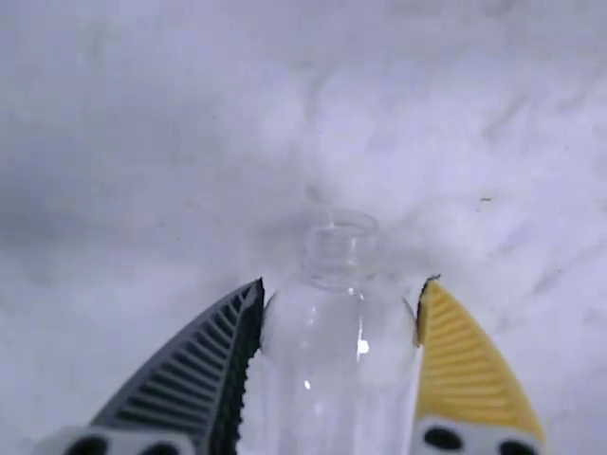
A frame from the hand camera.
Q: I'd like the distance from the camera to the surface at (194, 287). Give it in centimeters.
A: 13.7 centimeters
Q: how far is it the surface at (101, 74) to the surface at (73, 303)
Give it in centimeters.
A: 7.3 centimeters
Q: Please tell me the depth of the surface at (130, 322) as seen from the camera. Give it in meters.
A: 0.141 meters
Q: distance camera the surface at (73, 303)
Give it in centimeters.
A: 13.9 centimeters
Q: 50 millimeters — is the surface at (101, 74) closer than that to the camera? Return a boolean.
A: false
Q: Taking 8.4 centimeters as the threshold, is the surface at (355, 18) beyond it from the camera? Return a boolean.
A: true
